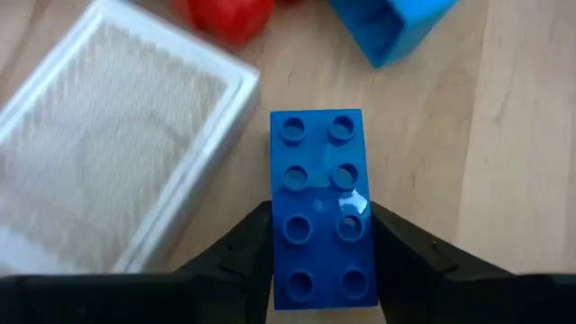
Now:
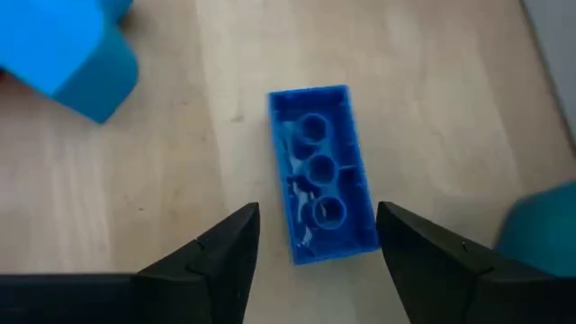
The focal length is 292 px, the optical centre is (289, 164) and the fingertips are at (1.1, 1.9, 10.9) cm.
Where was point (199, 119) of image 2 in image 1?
[462, 104]
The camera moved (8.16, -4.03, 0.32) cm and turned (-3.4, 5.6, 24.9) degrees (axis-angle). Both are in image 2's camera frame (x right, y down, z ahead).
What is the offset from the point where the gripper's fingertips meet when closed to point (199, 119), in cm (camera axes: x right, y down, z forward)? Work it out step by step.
In image 1: (462, 104)
Lens distortion: small
Without the rotation = (462, 104) rotated by (3.4, -5.6, -24.9) degrees = (386, 29)
Parallax in x = 386 - 199 = 187 px
Pixels from centre = 386 - 289 = 97 px
Depth = (focal length × move right - pixels from centre × move ahead) / parallax = (292 × 8.16 - 97 × 0.32) / 187 = (2382.72 - 31.04) / 187 = 2351.68 / 187 = 12.6 cm
Right of the camera = (x - centre x) × depth / focal length = (199 - 289) × 12.6 / 292 = -3.9 cm
Down from the camera = (y - centre y) × depth / focal length = (119 - 164) × 12.6 / 292 = -1.9 cm
From the fingertips = (right, down, depth) - fingertips = (-3.9, -1.9, 12.6) - (1.1, 1.9, 10.9) = (-5.0, -3.8, 1.7) cm
Would the fingertips close on that exact spot? no
